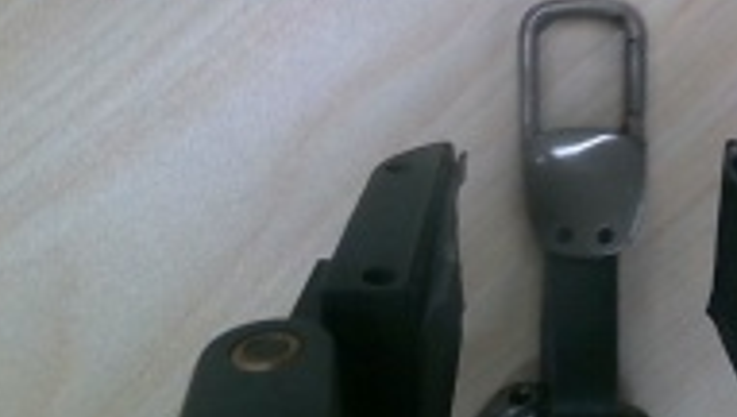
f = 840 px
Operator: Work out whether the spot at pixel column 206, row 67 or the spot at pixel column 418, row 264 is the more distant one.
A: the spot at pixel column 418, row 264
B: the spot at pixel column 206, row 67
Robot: B: the spot at pixel column 206, row 67
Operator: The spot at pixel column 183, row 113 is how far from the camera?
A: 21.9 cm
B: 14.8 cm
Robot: B: 14.8 cm
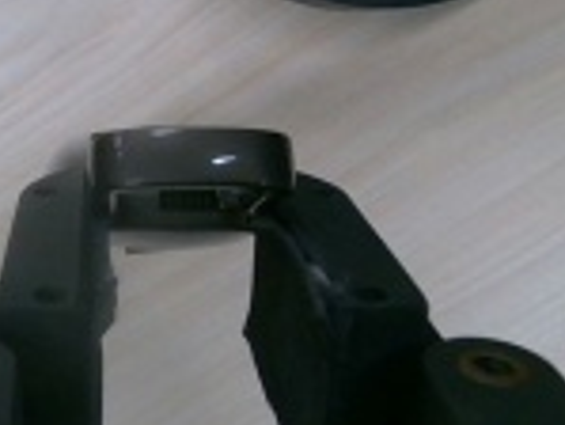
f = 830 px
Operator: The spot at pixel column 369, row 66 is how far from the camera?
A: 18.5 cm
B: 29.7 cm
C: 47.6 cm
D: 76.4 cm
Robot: B: 29.7 cm
